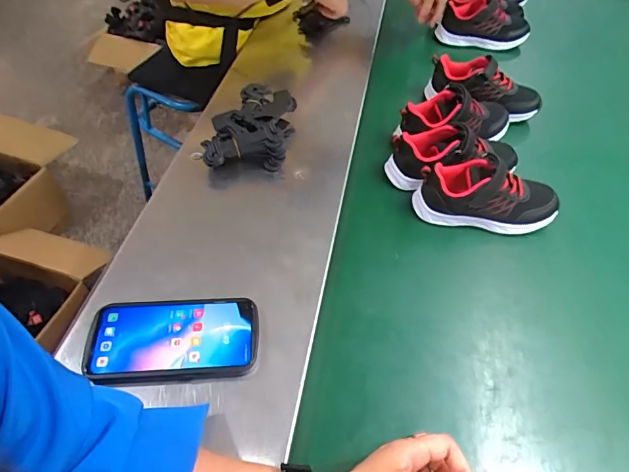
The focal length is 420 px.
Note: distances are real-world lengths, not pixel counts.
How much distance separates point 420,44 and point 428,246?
53.8 cm

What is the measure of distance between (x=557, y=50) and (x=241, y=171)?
69.4cm

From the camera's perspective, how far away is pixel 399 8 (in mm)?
850

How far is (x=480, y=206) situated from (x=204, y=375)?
38.3 centimetres

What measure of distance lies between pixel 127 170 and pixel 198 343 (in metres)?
1.364

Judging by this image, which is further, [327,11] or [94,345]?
[327,11]

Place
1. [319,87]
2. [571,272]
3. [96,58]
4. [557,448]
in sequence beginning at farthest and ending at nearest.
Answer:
1. [96,58]
2. [319,87]
3. [571,272]
4. [557,448]

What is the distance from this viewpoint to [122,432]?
0.302 metres

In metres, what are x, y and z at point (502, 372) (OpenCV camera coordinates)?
(0.199, 0.144, 0.441)

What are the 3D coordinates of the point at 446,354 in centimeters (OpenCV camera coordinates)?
(14.3, 12.8, 45.1)

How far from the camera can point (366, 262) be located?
0.533 metres

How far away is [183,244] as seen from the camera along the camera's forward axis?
0.513 m

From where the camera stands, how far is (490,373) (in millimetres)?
440

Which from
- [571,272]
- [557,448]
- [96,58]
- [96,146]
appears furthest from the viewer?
[96,58]

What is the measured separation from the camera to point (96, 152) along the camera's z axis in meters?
1.618

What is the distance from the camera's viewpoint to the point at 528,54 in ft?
2.753

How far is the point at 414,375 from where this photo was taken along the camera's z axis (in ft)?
1.421

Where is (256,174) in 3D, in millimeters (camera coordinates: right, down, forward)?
(-80, -85, 580)

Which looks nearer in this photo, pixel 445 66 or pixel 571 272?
pixel 571 272

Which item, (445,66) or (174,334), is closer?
(174,334)

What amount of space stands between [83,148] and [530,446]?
172.8 centimetres

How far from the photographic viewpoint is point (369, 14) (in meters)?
1.085

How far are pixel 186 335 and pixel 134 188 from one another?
1.199m
